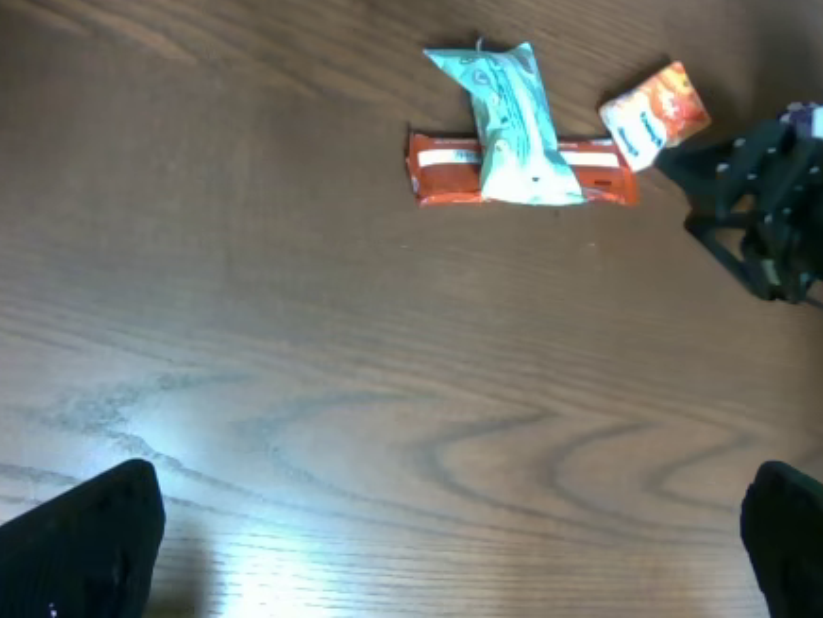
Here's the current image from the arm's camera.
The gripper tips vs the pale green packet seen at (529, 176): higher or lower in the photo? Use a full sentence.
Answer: The gripper tips are lower in the photo.
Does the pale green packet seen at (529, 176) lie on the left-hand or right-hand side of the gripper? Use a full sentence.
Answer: To reach the pale green packet seen at (529, 176), the hand has to go right.
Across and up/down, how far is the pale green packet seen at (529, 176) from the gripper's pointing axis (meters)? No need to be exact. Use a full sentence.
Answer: In the gripper frame, pointing the fingers straight at the pale green packet seen at (529, 176) calls for a shift of 0.05 meters to the right and 0.04 meters down.
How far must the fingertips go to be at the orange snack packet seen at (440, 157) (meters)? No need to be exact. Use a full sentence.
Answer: From the end effector fingertips to the orange snack packet seen at (440, 157) it is 0.33 meters.
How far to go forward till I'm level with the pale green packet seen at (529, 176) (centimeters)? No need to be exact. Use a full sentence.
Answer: The fingertips would come level with the pale green packet seen at (529, 176) after a forward move of 30 centimeters.
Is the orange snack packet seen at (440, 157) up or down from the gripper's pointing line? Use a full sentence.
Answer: To aim directly at the orange snack packet seen at (440, 157), the end effector must shift, in its own frame, down.
